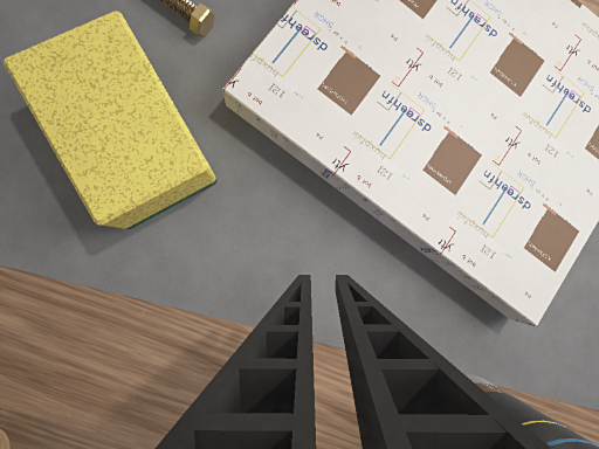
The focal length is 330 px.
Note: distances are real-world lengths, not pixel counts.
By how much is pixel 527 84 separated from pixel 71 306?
30.3 cm

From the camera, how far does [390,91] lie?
0.194 metres

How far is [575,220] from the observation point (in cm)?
20.2

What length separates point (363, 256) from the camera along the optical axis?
208mm

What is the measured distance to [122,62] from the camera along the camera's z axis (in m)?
0.162

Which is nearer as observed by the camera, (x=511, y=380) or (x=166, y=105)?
(x=166, y=105)

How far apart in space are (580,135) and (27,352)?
35.2 centimetres

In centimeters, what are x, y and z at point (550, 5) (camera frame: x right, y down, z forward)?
(16.1, -14.1, 21.2)

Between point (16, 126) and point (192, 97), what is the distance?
3.94 inches

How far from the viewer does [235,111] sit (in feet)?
0.664

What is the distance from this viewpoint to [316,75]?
7.46 inches

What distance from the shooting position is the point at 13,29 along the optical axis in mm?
193

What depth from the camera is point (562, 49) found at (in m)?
0.210

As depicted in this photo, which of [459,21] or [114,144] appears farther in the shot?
[459,21]

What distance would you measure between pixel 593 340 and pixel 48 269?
347mm

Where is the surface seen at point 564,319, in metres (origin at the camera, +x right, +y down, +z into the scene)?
(0.178, 0.064, 0.221)

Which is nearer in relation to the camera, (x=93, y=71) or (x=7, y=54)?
(x=93, y=71)
